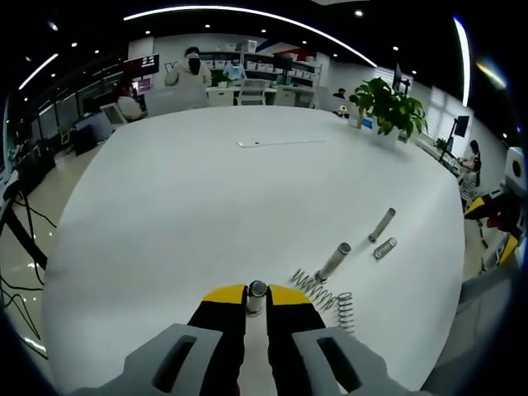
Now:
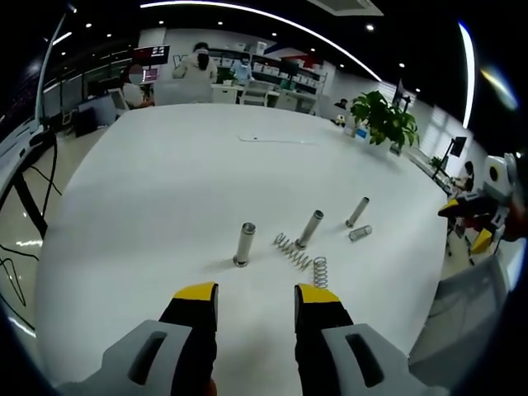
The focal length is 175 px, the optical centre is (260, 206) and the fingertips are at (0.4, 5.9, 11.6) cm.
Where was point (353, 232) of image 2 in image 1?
[378, 249]
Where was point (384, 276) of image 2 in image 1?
[411, 295]
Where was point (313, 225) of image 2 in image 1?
[337, 259]
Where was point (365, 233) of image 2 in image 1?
[389, 247]
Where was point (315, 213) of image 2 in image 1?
[340, 247]
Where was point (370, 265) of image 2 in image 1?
[397, 285]
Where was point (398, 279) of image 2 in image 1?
[424, 293]
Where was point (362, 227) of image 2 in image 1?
[386, 241]
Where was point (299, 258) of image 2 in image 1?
[320, 295]
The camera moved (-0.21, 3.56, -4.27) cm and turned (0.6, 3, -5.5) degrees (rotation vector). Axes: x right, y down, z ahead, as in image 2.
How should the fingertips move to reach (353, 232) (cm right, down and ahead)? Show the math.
Same point in image 1: (378, 249)
Lens distortion: too large to triangulate
Depth by eye ≈ 24.6 cm
Right of the camera ≈ 14.8 cm
Down from the camera ≈ 4.1 cm
Offset = (right, down, depth) - fingertips = (14.8, 4.1, 24.6) - (0.4, 5.9, 11.6) = (14.4, -1.8, 13.0) cm
Between the fingers? no
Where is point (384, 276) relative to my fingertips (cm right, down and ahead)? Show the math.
Same point in image 1: (411, 295)
Lens distortion: too large to triangulate
Depth by eye ≈ 19.8 cm
Right of the camera ≈ 18.8 cm
Down from the camera ≈ 10.7 cm
Offset = (right, down, depth) - fingertips = (18.8, 10.7, 19.8) - (0.4, 5.9, 11.6) = (18.4, 4.8, 8.2) cm
Between the fingers? no
